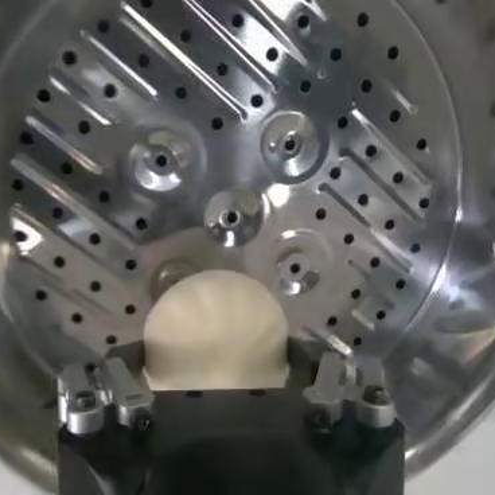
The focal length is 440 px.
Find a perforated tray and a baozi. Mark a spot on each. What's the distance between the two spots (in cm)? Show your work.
Perforated tray: pixel (365, 203), depth ≈ 25.4 cm
Baozi: pixel (217, 330), depth ≈ 22.9 cm
Difference in the image plane ≈ 10.9 cm
Depth difference = 25.4 − 22.9 = 2.5 cm
Total distance = √(difference in the image plane² + depth difference²) = √(10.9² + 2.5²) = 11.2 cm
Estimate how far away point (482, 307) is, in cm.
23.9
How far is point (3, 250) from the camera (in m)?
0.236
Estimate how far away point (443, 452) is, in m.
0.232
